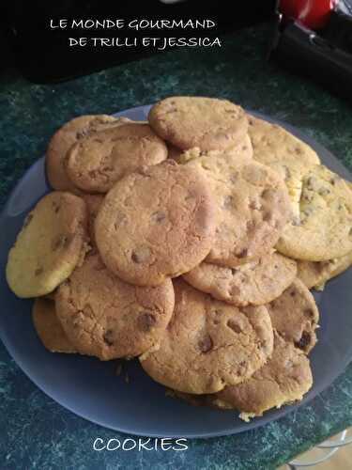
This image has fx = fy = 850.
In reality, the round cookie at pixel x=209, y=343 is 8.2 centimetres wide.
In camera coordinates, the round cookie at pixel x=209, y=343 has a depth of 51.8 centimetres.
